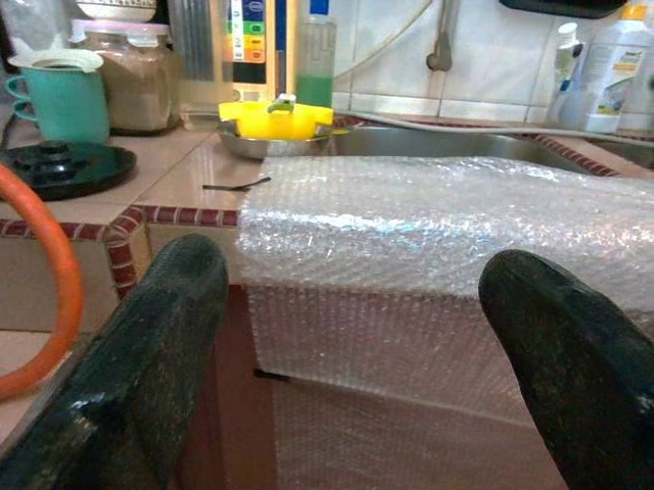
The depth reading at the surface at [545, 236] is 37 cm.
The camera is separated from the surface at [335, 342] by 43 cm.
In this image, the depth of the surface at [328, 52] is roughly 66 cm.
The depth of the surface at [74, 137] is 51 cm.
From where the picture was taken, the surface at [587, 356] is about 7 cm away.
